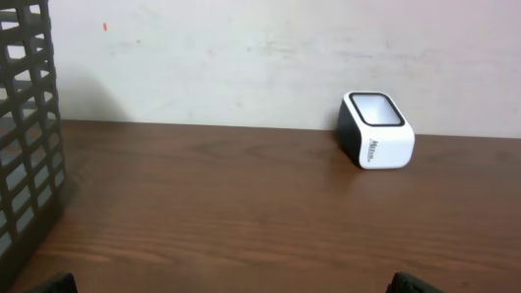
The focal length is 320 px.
How about the scanner near (376, 128), does it exceed 50 mm across?
(A) Yes
(B) No
Answer:
(A) Yes
